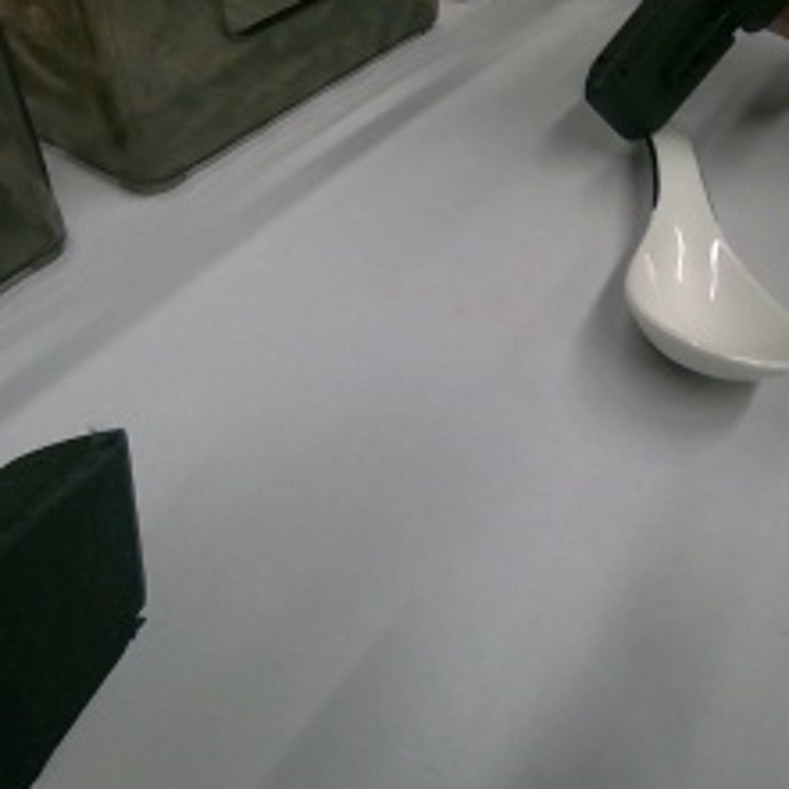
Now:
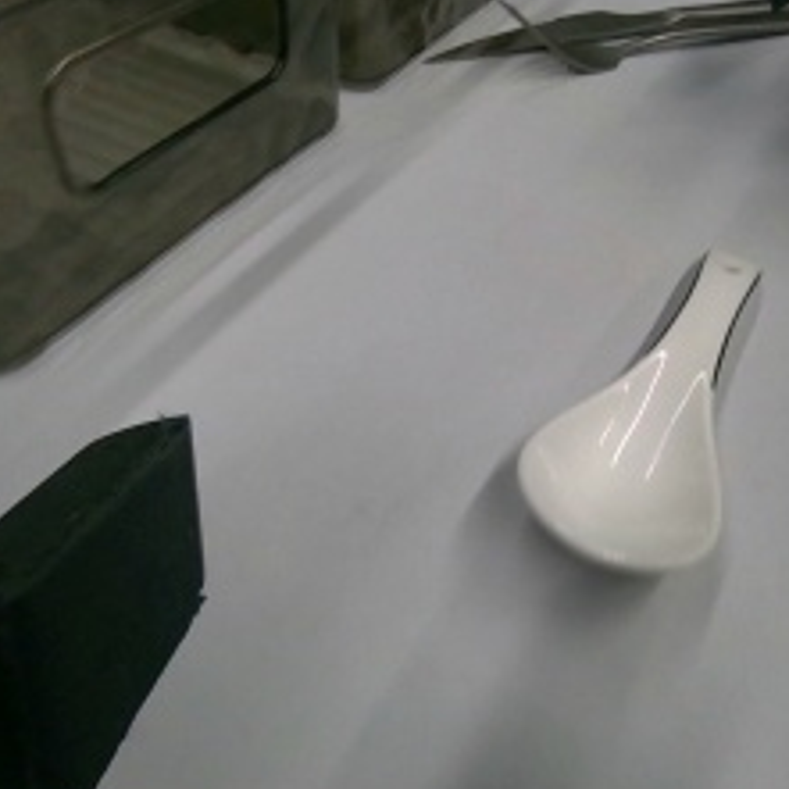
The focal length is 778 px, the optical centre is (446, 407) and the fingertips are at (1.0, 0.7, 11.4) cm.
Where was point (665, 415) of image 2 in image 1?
[703, 260]
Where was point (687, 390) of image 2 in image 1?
[712, 244]
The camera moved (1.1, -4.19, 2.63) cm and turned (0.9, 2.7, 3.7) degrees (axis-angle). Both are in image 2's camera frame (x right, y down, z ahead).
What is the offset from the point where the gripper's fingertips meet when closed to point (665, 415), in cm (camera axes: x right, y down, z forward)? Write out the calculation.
Match in image 1: (703, 260)
Lens distortion: small
With the camera's turn undone = (703, 260) rotated by (-0.9, -2.7, -3.7) degrees = (653, 260)
Shift in y = 260 − 415 = -155 px
Pixels from centre = 260 − 407 = -147 px
Depth = (focal length × move down − pixels from centre × move ahead) ÷ shift = (778 × (-4.19) − (-147) × 2.63) ÷ (-155) = (-3259.82 − (-386.61)) ÷ (-155) = -2873.21 ÷ (-155) = 18.5 cm
Right of the camera = (x − centre x) × depth ÷ focal length = (665 − 446) × 18.5 ÷ 778 = 5.2 cm
Down from the camera = (y − centre y) × depth ÷ focal length = (415 − 407) × 18.5 ÷ 778 = 0.2 cm
From the fingertips = (right, down, depth) − fingertips = (5.2, 0.2, 18.5) − (1.0, 0.7, 11.4) = (4.2, -0.5, 7.1) cm
Between the fingers? no
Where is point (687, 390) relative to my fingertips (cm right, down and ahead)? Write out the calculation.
Match in image 1: (712, 244)
Lens distortion: small
With the camera's turn undone = (712, 244) rotated by (-0.9, -2.7, -3.7) degrees = (660, 244)
Shift in y = 244 − 390 = -146 px
Pixels from centre = 244 − 407 = -163 px
Depth = (focal length × move down − pixels from centre × move ahead) ÷ shift = (778 × (-4.19) − (-163) × 2.63) ÷ (-146) = (-3259.82 − (-428.69)) ÷ (-146) = -2831.13 ÷ (-146) = 19.4 cm
Right of the camera = (x − centre x) × depth ÷ focal length = (687 − 446) × 19.4 ÷ 778 = 6.0 cm
Down from the camera = (y − centre y) × depth ÷ focal length = (390 − 407) × 19.4 ÷ 778 = -0.4 cm
From the fingertips = (right, down, depth) − fingertips = (6.0, -0.4, 19.4) − (1.0, 0.7, 11.4) = (5.0, -1.1, 8.0) cm
Between the fingers? no
